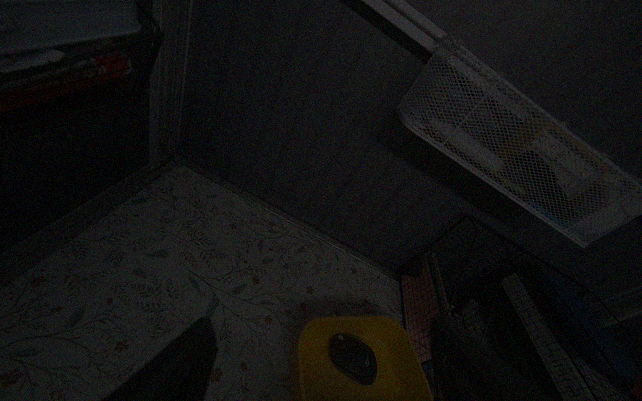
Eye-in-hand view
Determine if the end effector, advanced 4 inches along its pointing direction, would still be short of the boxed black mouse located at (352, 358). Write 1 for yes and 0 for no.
1
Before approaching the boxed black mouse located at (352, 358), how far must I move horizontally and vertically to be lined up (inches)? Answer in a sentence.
Move 2.3 inches right and 12.9 inches down to align with the boxed black mouse located at (352, 358).
